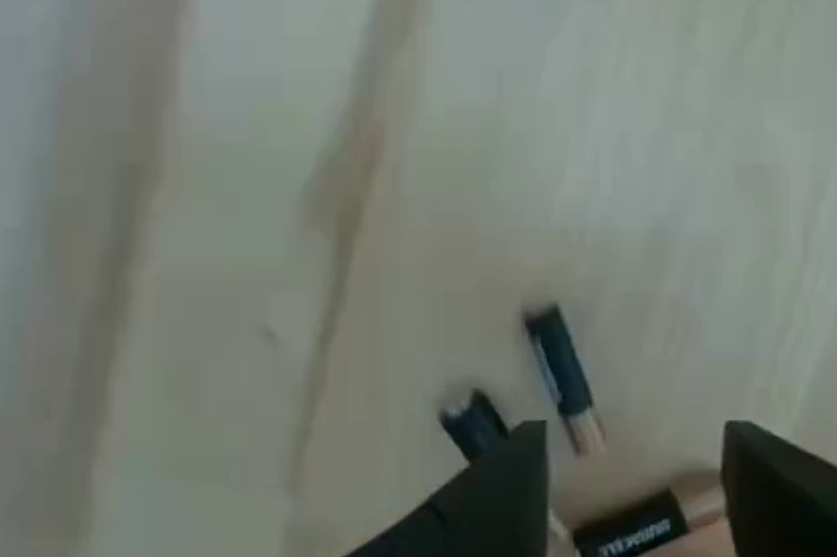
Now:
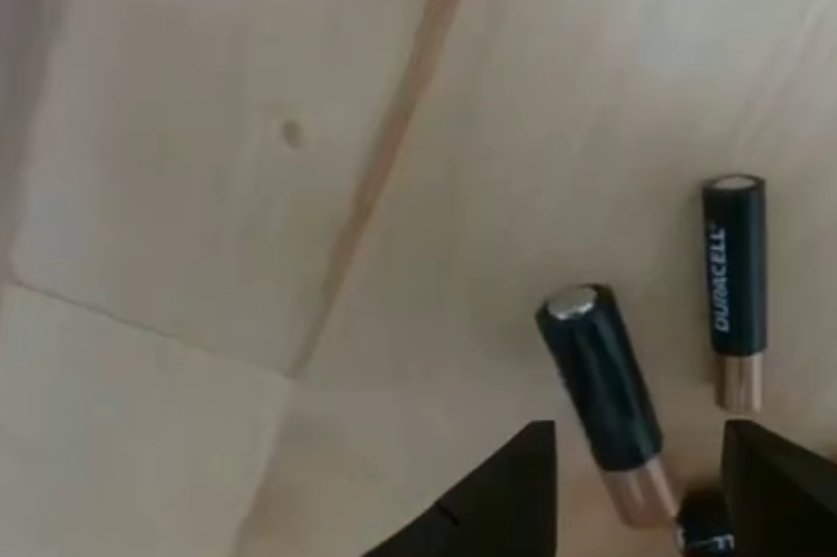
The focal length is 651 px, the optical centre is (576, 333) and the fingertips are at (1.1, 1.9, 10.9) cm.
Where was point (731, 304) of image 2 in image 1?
[559, 383]
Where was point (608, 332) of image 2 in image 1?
[485, 417]
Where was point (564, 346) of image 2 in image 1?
[460, 435]
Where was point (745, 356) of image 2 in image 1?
[579, 414]
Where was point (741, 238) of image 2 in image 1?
[551, 341]
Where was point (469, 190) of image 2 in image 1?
[381, 349]
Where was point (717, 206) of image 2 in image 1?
[531, 325]
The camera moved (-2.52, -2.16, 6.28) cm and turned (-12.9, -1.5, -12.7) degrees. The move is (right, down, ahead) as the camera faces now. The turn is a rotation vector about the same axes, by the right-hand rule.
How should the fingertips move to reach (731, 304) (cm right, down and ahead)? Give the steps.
Match in image 1: (559, 383)
Lens distortion: small
Without the rotation = (559, 383) rotated by (12.9, 1.5, 12.7) degrees = (582, 234)
Disparity in x = 582 - 731 = -149 px
Pixels from centre = 582 - 576 = 6 px
Depth = (focal length * move right - pixels from centre * move ahead) / disparity = (651 * (-2.52) - 6 * 6.28) / (-149) = (-1640.52 - 37.68) / (-149) = -1678.2 / (-149) = 11.3 cm
Right of the camera = (x - centre x) * depth / focal length = (731 - 576) * 11.3 / 651 = 2.7 cm
Down from the camera = (y - centre y) * depth / focal length = (304 - 333) * 11.3 / 651 = -0.5 cm
Offset = (right, down, depth) - fingertips = (2.7, -0.5, 11.3) - (1.1, 1.9, 10.9) = (1.6, -2.4, 0.4) cm
Between the fingers? no
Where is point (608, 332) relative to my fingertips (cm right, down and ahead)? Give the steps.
Match in image 1: (485, 417)
Lens distortion: small
Without the rotation = (485, 417) rotated by (12.9, 1.5, 12.7) degrees = (502, 251)
Disparity in x = 502 - 608 = -106 px
Pixels from centre = 502 - 576 = -74 px
Depth = (focal length * move right - pixels from centre * move ahead) / disparity = (651 * (-2.52) - (-74) * 6.28) / (-106) = (-1640.52 - (-464.72)) / (-106) = -1175.8 / (-106) = 11.1 cm
Right of the camera = (x - centre x) * depth / focal length = (608 - 576) * 11.1 / 651 = 0.5 cm
Down from the camera = (y - centre y) * depth / focal length = (332 - 333) * 11.1 / 651 = 0.0 cm
Offset = (right, down, depth) - fingertips = (0.5, 0.0, 11.1) - (1.1, 1.9, 10.9) = (-0.6, -1.9, 0.2) cm
Between the fingers? maybe
